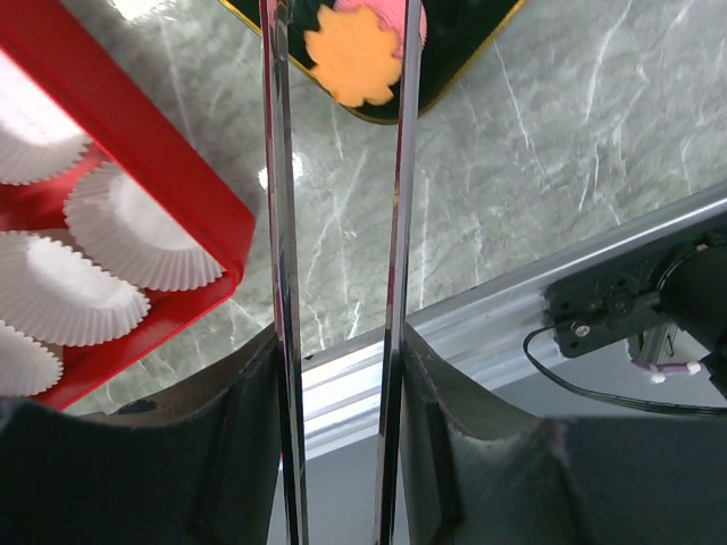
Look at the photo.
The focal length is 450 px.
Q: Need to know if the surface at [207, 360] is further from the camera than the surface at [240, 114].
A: yes
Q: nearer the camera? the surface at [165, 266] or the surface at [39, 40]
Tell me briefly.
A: The nearer one is the surface at [39, 40].
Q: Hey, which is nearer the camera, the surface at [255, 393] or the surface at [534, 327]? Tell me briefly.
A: The surface at [255, 393] is closest.
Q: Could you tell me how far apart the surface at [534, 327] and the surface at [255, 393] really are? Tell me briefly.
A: Looks like 27.6 centimeters.
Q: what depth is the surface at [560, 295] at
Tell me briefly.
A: Its depth is about 30.2 centimeters.
